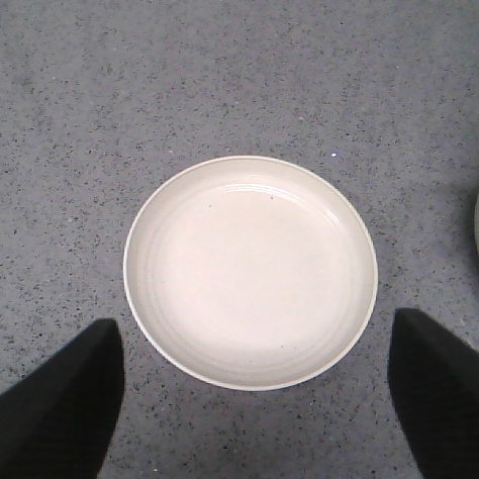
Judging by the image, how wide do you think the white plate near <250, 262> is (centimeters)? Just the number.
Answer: 19
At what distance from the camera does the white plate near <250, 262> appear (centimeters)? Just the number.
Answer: 40
